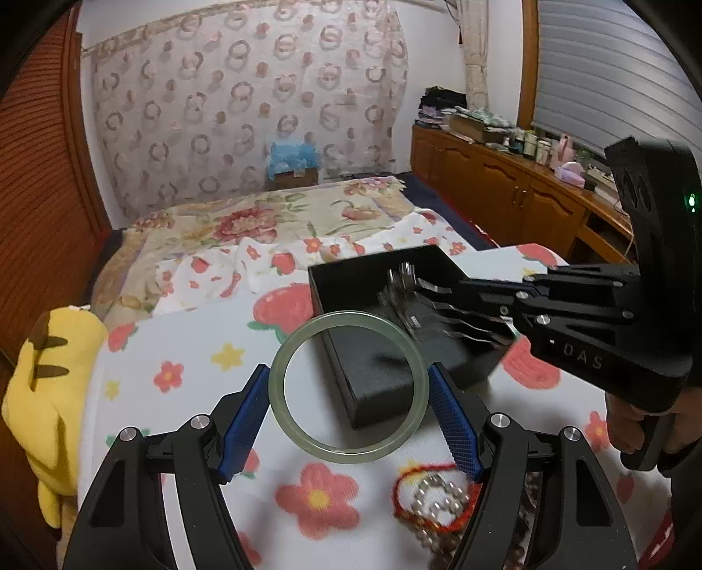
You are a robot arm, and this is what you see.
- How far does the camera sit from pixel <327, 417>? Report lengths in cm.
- Approximately 19.0 cm.
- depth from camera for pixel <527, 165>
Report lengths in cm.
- Depth: 111.2 cm.
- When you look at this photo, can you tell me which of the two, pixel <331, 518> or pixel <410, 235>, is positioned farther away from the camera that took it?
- Pixel <410, 235> is farther.
